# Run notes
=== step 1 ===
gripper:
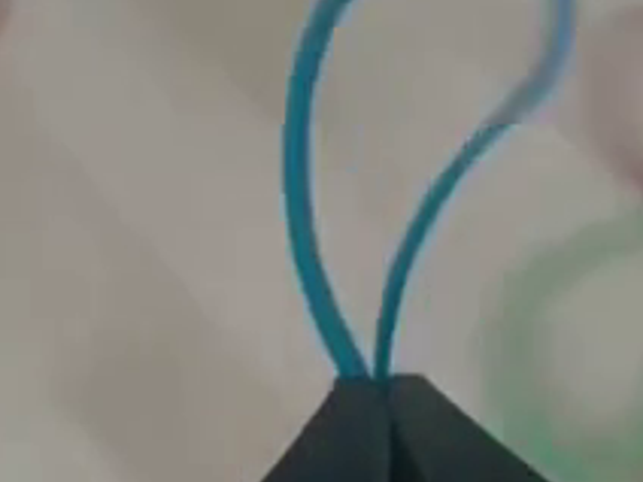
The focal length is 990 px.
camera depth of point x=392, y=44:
262 millimetres
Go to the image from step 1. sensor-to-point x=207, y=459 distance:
244 millimetres
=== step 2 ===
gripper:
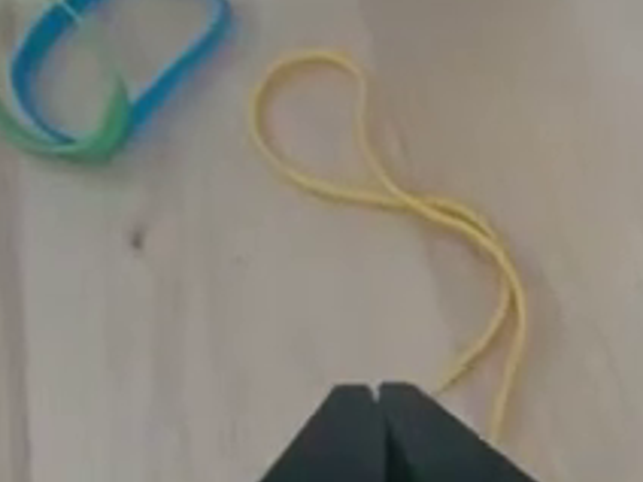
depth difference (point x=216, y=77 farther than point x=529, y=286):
42 millimetres
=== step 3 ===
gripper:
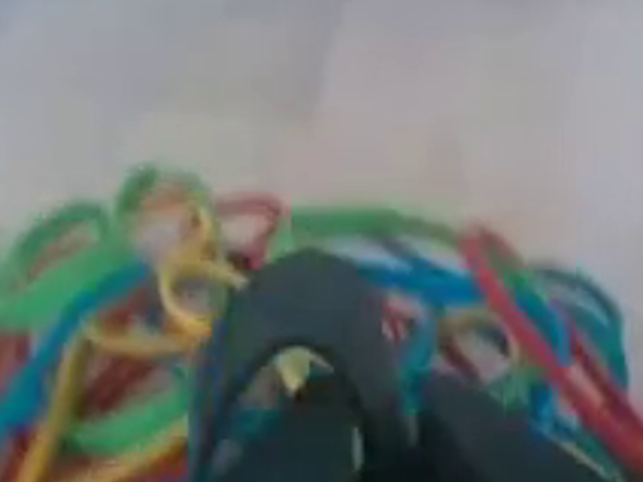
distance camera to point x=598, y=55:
262 millimetres
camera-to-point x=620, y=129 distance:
247 millimetres
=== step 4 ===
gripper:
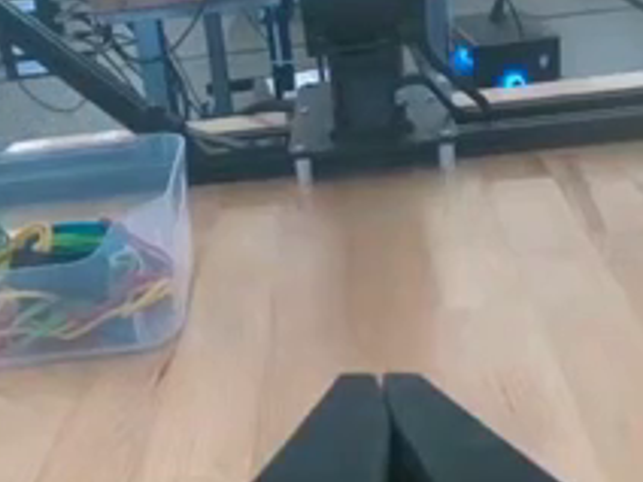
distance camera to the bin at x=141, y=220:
507 millimetres
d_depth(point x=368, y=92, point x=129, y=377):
246 millimetres
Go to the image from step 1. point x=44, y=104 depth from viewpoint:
283 millimetres
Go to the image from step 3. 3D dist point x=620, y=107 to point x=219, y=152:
101 millimetres
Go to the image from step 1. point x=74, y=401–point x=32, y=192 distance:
62 millimetres
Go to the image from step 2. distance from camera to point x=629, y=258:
205 millimetres
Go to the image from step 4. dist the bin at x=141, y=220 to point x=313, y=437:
429 millimetres
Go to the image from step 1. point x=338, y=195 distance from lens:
255 millimetres
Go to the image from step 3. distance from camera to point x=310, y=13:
274 millimetres
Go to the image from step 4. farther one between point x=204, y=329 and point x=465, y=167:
point x=465, y=167
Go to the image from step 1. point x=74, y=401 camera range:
257 millimetres
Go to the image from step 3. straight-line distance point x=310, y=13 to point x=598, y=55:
78 millimetres
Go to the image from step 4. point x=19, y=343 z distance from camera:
518 millimetres
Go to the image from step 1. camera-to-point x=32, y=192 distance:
276 millimetres
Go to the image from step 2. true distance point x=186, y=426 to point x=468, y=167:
84 millimetres
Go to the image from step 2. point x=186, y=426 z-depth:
207 millimetres
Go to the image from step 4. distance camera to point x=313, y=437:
89 millimetres
